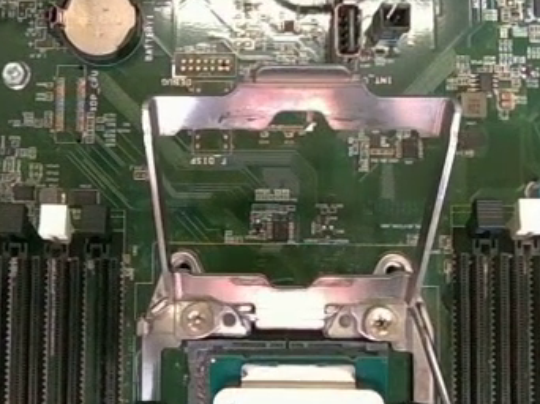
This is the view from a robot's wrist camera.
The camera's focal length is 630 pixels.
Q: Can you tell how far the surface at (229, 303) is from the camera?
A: about 160 mm
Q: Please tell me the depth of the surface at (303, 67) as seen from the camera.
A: about 167 mm
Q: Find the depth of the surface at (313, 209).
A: about 167 mm
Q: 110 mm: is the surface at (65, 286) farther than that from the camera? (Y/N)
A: Y
